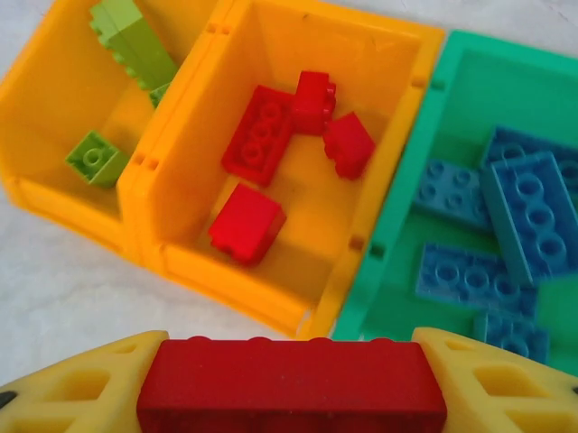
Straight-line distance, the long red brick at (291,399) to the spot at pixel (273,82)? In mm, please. roughly 239 mm
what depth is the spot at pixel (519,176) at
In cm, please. roughly 18.8 cm
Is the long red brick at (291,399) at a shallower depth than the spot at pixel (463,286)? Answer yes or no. yes
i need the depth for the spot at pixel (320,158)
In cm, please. roughly 25.4 cm
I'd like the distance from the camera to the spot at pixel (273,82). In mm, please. roughly 263 mm
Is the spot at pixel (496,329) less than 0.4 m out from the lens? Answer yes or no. yes
